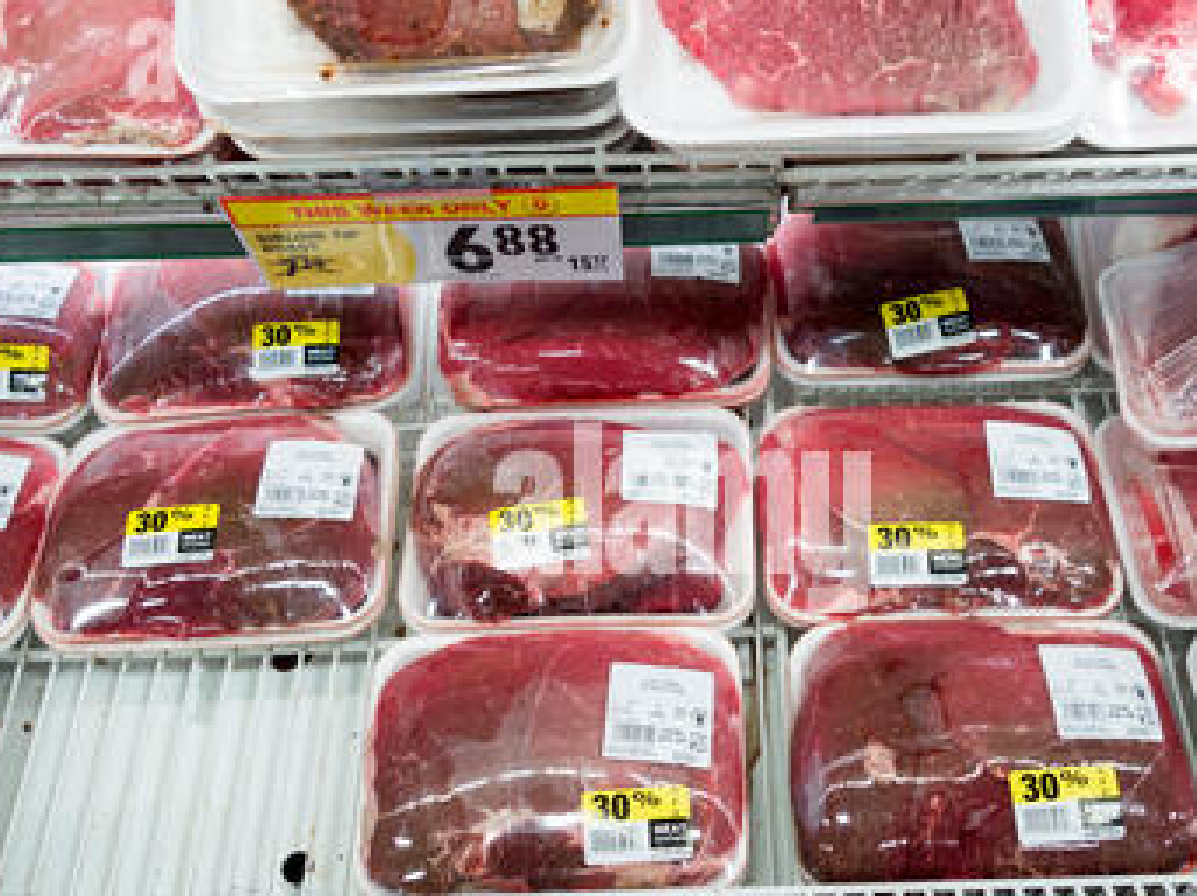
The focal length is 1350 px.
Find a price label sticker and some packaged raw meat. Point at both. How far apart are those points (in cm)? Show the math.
Price label sticker: at (435, 236), depth ≈ 66.1 cm
Packaged raw meat: at (985, 754), depth ≈ 73.0 cm
Difference in the image plane ≈ 38.7 cm
Depth difference = 73.0 − 66.1 = 6.9 cm
Total distance = √(difference in the image plane² + depth difference²) = √(38.7² + 6.9²) = 39.3 cm
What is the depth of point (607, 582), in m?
0.819
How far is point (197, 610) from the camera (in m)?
0.823
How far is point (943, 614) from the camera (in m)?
0.819
